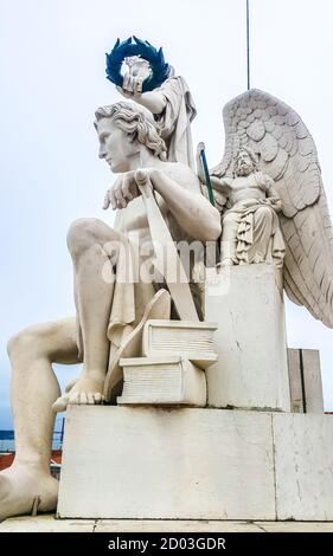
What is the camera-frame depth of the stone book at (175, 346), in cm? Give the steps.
Edge pixels: (142, 341), (215, 346)
Real size across the view ≈ 36.1 cm
Size in pixels = √((215 - 142)² + (346 - 341)²) = 73 px
Focal length ≈ 480 px
Depth = focal length × real size / size in pixels = 480 × 36.1 / 73 = 237.4 cm
